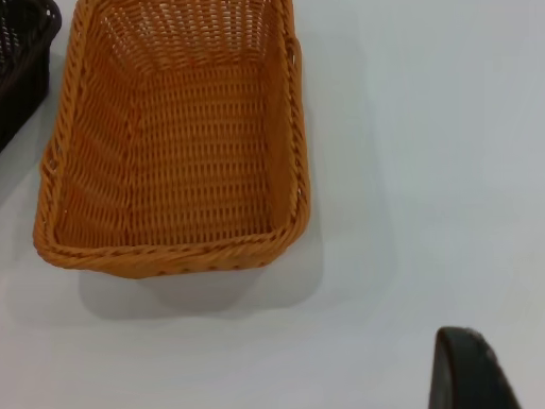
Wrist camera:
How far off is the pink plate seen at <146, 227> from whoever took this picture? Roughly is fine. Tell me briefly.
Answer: I can't see the pink plate here.
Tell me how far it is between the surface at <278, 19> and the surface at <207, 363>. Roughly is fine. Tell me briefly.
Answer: distance from the surface at <278, 19> to the surface at <207, 363> is roughly 0.30 m
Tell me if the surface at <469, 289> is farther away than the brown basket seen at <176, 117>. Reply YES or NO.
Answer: NO
